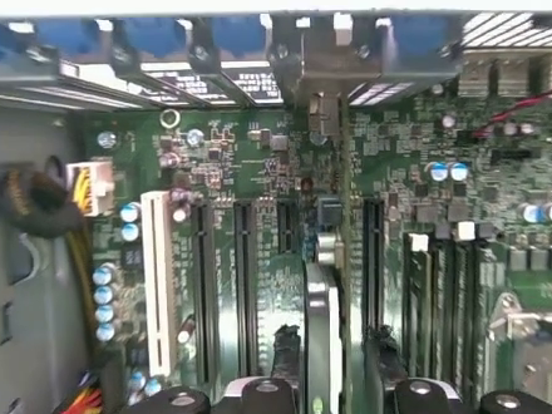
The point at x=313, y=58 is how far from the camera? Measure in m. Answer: Roughly 0.125 m from the viewpoint.
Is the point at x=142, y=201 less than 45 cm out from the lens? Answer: Yes.
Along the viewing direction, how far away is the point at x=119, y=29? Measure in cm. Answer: Around 12.0 cm.
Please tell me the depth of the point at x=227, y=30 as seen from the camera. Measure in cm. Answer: About 11.2 cm.
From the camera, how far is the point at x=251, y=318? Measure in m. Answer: Maybe 0.243 m.
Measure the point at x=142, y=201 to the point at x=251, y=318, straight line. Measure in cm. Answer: It's about 7.6 cm.
